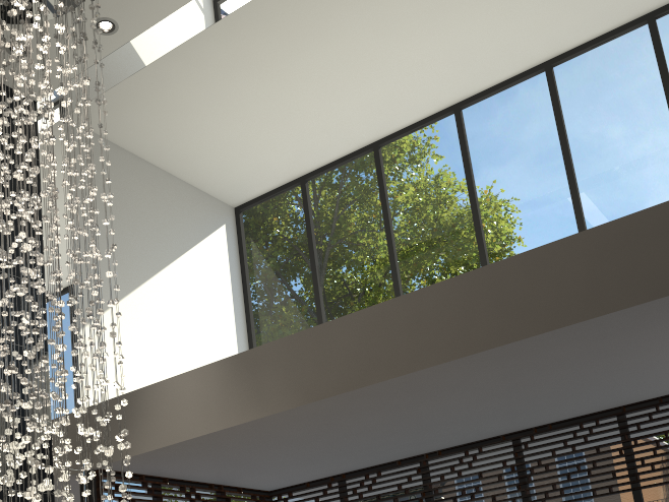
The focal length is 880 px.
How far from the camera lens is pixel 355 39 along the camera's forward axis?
7.52 metres

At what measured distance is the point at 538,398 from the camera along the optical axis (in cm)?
622

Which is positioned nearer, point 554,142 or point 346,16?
point 346,16

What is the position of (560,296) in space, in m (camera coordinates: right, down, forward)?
(1.24, 0.25, 4.90)

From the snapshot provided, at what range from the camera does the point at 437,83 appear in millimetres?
8211

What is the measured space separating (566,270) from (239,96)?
13.0 feet

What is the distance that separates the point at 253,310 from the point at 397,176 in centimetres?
200

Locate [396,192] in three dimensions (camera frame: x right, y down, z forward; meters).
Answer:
(0.58, -0.53, 8.62)

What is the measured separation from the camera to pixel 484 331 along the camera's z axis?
509 centimetres

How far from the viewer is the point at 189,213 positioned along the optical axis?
29.4 ft

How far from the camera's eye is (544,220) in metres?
7.69

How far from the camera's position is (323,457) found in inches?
282

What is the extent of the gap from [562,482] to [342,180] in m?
3.77

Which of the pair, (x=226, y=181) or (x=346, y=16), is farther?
(x=226, y=181)

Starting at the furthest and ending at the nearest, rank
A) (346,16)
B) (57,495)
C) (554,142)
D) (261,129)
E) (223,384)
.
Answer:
1. (261,129)
2. (554,142)
3. (346,16)
4. (223,384)
5. (57,495)

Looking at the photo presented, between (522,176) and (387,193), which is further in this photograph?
(387,193)

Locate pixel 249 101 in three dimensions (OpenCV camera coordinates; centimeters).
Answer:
(-75, -127, 806)

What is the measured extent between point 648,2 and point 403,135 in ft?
7.68

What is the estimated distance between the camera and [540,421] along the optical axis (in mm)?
6881

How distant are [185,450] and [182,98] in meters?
3.15

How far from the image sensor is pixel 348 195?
893cm

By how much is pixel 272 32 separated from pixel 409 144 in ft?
6.41

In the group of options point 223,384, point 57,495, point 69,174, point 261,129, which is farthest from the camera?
point 261,129
